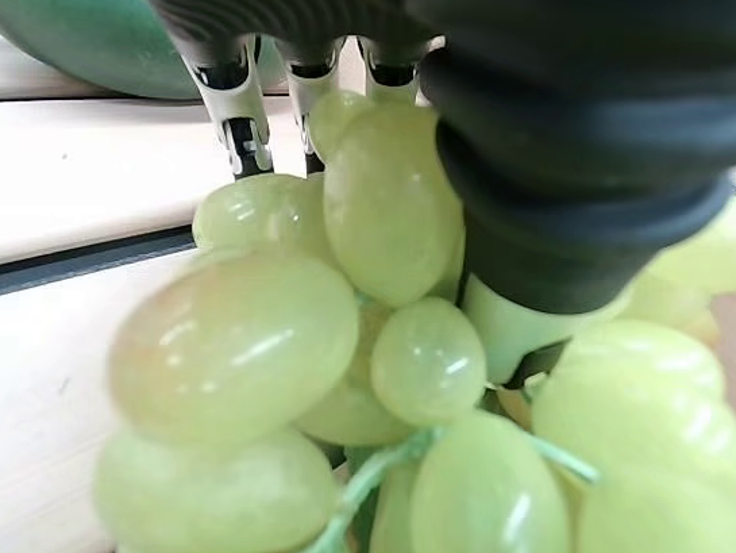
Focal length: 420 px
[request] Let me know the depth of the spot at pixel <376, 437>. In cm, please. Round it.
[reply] 8
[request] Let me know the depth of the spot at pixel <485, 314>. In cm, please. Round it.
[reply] 8
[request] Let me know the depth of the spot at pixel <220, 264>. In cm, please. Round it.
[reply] 8
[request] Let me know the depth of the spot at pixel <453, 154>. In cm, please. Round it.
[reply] 7
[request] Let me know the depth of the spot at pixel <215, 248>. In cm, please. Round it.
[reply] 11
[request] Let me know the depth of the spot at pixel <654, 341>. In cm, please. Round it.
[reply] 10
